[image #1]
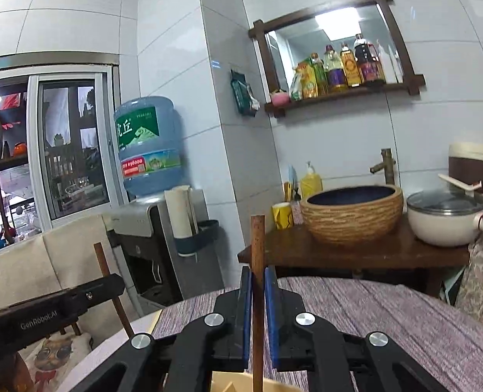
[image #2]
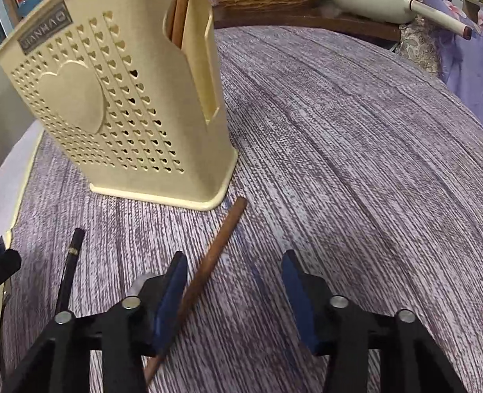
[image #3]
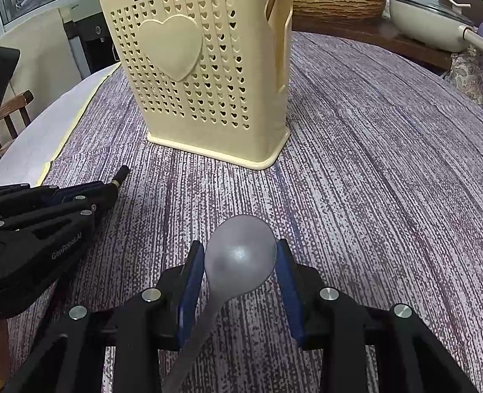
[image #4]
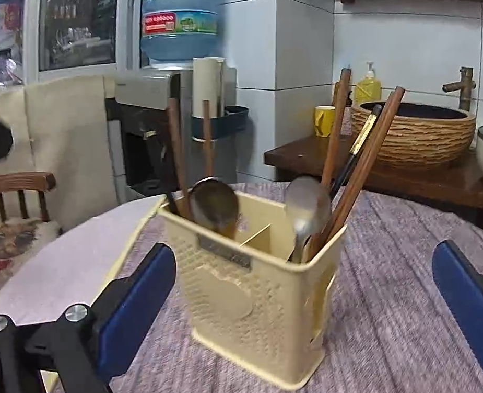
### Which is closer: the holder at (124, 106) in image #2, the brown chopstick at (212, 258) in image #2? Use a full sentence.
Measured from the camera, the closer of the holder at (124, 106) in image #2 and the brown chopstick at (212, 258) in image #2 is the holder.

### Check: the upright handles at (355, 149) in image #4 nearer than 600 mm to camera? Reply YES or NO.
YES.

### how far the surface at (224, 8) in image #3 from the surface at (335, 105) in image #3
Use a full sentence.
The 3D distance between the surface at (224, 8) in image #3 and the surface at (335, 105) in image #3 comes to 181 mm.

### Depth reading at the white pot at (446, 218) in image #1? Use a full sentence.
The white pot at (446, 218) in image #1 has a depth from the camera of 441 mm.

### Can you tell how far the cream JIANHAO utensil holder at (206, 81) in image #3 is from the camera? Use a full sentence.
The distance between the lens and the cream JIANHAO utensil holder at (206, 81) in image #3 is 154 mm.

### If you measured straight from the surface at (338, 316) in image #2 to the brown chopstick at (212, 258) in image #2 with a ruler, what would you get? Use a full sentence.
The brown chopstick at (212, 258) in image #2 lies at a distance from the surface at (338, 316) in image #2 of about 84 mm.

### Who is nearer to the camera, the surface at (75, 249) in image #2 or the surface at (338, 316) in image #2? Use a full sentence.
Of the surface at (75, 249) in image #2 and the surface at (338, 316) in image #2, the shallower in depth is the surface at (338, 316) in image #2.

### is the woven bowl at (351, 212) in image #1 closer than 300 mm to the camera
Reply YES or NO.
NO.

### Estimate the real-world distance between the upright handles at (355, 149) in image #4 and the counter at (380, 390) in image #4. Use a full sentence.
The vector from the upright handles at (355, 149) in image #4 to the counter at (380, 390) in image #4 has a length of 220 mm.

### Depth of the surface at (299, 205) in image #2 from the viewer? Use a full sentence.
From the look of it, the surface at (299, 205) in image #2 is 154 mm from the camera.

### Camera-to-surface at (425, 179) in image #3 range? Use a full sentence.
Relative to the camera, the surface at (425, 179) in image #3 sits at a depth of 169 mm.

